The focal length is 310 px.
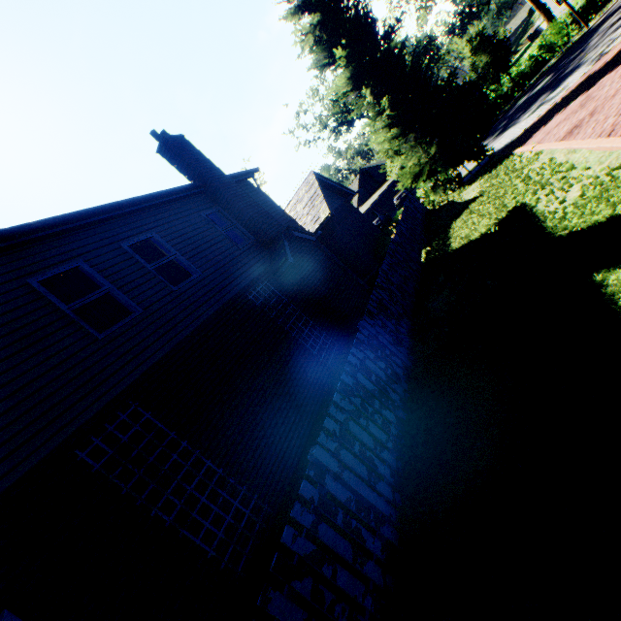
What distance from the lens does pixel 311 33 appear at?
16094 mm

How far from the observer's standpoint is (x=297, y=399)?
7.51 m

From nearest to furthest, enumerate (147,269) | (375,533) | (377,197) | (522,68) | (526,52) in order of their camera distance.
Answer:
(375,533), (147,269), (522,68), (377,197), (526,52)

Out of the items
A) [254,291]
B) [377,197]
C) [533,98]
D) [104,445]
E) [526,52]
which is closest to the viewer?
[104,445]

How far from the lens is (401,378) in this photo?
506cm

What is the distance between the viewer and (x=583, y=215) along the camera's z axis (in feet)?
15.3

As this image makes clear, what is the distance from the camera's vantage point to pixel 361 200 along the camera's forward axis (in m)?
47.2

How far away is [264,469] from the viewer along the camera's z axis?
236 inches

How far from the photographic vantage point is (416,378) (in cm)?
507

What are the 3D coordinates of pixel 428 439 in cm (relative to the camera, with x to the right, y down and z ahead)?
(146, 159, 385)

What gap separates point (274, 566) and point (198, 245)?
782 cm

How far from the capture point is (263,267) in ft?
32.3

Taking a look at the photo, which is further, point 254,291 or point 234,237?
point 234,237

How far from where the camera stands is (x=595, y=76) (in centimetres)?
1179

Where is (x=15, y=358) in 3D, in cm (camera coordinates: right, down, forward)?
(-448, 73, 471)

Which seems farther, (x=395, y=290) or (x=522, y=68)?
(x=522, y=68)

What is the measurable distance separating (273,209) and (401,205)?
93.5ft

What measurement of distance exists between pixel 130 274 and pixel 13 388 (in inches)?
119

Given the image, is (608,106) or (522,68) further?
(522,68)

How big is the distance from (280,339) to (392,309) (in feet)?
10.7

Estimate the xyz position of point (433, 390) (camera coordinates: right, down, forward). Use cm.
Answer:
(177, 115, 447)

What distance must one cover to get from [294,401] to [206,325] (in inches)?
108

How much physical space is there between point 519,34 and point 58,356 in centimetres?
9678
